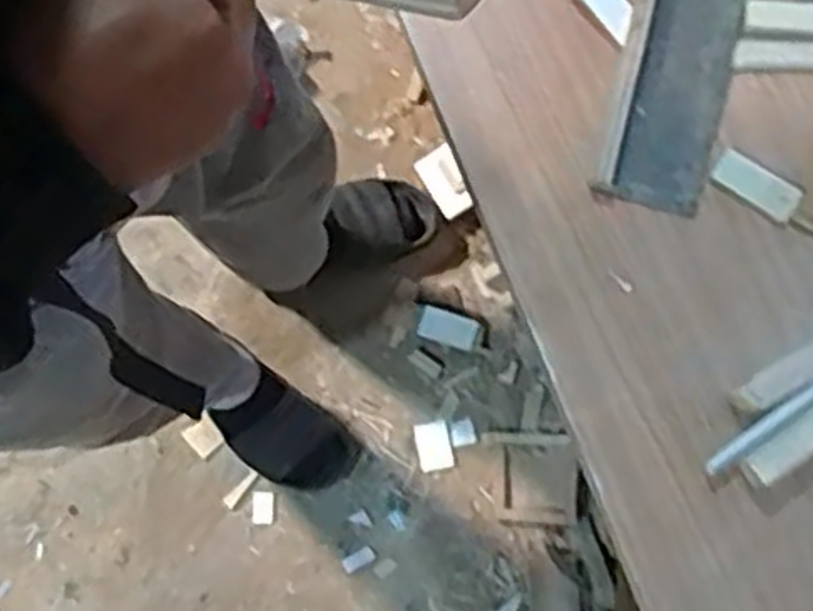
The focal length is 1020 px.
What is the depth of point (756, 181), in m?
0.635
